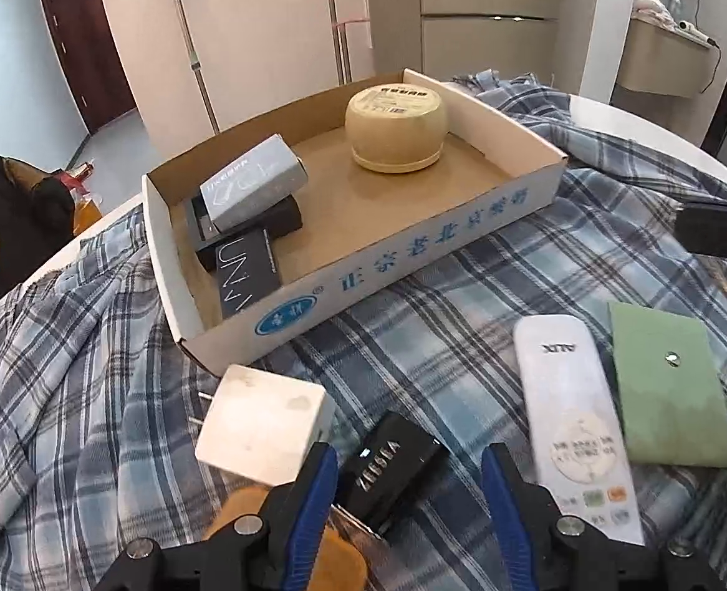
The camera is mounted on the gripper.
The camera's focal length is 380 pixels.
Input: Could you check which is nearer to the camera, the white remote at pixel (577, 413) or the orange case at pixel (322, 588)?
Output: the orange case
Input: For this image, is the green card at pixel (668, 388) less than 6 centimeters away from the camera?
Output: no
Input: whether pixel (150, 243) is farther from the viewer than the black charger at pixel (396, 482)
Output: yes
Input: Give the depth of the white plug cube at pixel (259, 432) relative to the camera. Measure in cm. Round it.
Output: 14 centimeters
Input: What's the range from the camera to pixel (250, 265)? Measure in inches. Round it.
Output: 8 inches
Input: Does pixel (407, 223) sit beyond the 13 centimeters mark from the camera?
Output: yes
